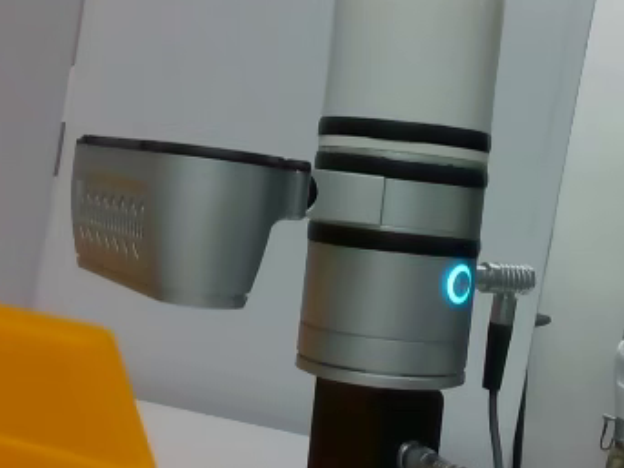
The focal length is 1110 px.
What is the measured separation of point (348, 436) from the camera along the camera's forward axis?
406 mm

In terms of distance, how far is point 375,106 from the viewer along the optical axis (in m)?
0.39

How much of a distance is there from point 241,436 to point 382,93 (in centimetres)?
48.0

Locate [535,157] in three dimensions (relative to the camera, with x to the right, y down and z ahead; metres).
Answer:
(0.170, -0.058, 0.832)

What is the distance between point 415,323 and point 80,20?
59.4 centimetres

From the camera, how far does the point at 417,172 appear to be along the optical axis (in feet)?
1.28

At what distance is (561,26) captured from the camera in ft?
2.70

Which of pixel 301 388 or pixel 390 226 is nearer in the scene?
pixel 390 226

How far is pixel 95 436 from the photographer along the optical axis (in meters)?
0.53

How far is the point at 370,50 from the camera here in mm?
397

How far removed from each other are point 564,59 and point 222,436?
378 mm

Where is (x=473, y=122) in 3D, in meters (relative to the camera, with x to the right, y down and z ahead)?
(0.059, -0.041, 0.401)

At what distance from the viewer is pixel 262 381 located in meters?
0.89

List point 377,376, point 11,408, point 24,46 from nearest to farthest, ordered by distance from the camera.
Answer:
point 377,376 < point 11,408 < point 24,46

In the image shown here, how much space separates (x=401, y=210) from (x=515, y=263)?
1.532ft

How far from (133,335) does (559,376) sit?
183.5cm

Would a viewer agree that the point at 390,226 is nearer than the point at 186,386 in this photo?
Yes

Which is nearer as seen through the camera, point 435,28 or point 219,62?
point 435,28

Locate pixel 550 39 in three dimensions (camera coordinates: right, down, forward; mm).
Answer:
(179, -147, 824)

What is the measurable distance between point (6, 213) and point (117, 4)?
188 mm

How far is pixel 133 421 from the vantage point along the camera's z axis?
0.53 meters

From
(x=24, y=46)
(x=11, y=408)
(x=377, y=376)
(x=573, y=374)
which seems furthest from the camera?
(x=573, y=374)

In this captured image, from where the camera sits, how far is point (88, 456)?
1.743ft
